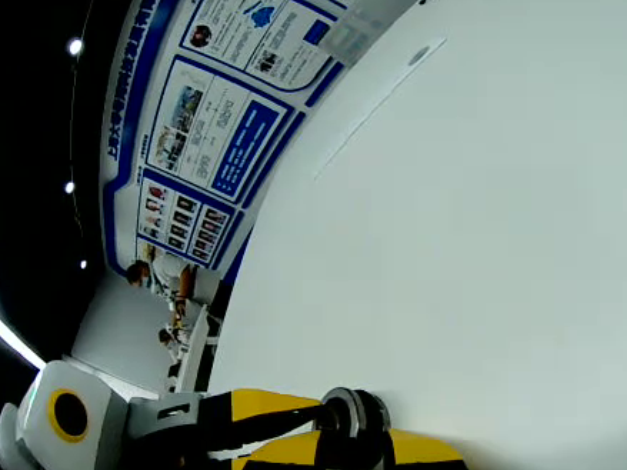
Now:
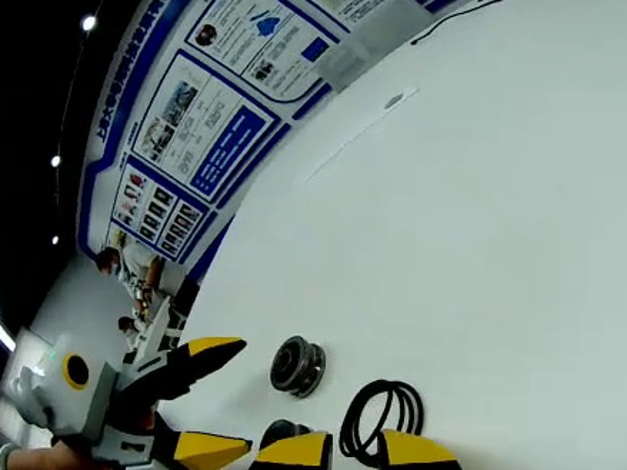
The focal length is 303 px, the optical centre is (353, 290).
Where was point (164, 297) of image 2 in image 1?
[201, 306]
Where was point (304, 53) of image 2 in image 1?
[306, 38]
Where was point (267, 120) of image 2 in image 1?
[280, 111]
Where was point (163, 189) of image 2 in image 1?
[185, 196]
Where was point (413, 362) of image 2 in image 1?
[540, 445]
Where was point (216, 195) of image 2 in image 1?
[240, 194]
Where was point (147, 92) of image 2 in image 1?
[151, 102]
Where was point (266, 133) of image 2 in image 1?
[281, 124]
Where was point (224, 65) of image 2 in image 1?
[226, 62]
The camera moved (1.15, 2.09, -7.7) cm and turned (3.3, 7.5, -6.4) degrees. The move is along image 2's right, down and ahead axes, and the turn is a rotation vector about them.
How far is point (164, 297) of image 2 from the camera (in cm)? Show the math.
Same point in image 1: (201, 306)
Lens distortion: too large to triangulate
Depth by eye ~ 202.7 cm
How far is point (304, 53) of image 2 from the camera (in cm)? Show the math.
Same point in image 1: (306, 38)
Lens distortion: too large to triangulate
Depth by eye ~ 157.8 cm
